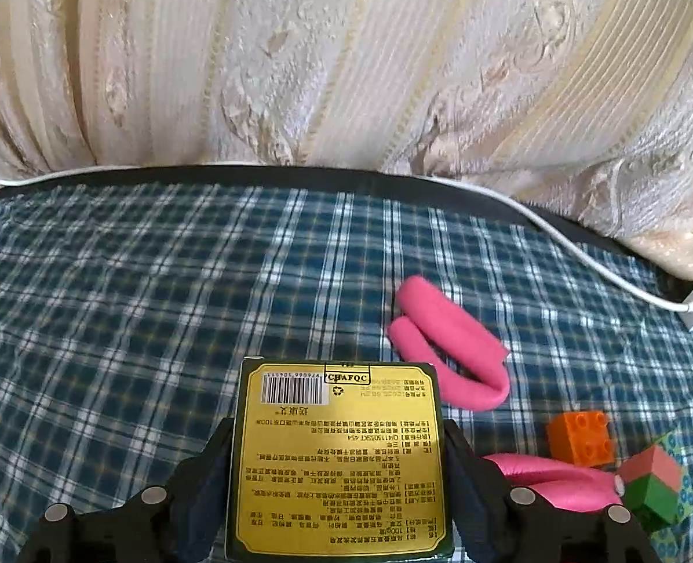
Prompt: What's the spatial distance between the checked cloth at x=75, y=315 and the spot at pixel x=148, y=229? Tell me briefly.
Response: 0.088 metres

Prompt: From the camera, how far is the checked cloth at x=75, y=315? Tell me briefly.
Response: Depth: 0.180 metres.

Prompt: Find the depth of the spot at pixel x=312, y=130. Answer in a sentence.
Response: It's roughly 0.294 metres from the lens.

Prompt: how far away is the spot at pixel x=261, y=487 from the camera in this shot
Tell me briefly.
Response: 0.083 metres or so.

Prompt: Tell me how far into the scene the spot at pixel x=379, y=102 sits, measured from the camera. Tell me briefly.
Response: Depth: 0.261 metres.

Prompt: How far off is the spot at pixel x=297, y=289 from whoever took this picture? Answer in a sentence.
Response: I'd estimate 0.210 metres.

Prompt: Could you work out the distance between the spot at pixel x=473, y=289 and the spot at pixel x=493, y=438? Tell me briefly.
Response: 0.103 metres

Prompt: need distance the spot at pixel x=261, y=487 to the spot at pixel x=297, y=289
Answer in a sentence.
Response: My estimate is 0.137 metres.

